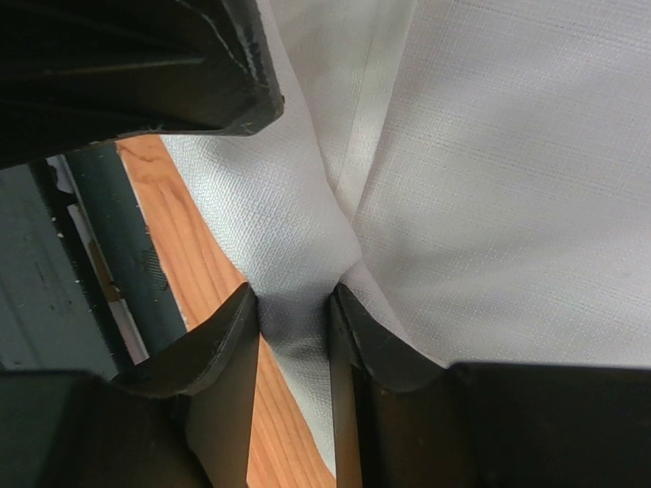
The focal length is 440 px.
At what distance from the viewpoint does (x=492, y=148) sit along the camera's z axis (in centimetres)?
13.5

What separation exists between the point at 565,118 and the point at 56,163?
0.187m

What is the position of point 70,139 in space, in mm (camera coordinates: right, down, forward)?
(-42, -17, 68)

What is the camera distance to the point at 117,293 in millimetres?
196

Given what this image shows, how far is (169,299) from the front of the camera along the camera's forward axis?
0.193 m

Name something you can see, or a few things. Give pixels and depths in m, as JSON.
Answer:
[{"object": "napkin", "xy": [557, 152], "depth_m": 0.132}]

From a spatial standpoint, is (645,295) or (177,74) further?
(645,295)

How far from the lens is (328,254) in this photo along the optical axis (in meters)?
0.128

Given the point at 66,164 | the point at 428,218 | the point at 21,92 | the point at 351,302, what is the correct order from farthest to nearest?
1. the point at 66,164
2. the point at 428,218
3. the point at 351,302
4. the point at 21,92

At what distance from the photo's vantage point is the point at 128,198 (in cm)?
18.0

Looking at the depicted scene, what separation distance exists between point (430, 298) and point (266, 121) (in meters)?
0.089

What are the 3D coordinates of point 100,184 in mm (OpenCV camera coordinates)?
(-97, -25, 180)

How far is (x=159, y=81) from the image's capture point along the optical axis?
67mm

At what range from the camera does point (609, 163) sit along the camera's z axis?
0.430ft

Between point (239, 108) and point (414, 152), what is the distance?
70 mm

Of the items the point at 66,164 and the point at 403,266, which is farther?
the point at 66,164

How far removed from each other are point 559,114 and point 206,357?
11.7 centimetres

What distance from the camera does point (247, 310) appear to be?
0.378ft
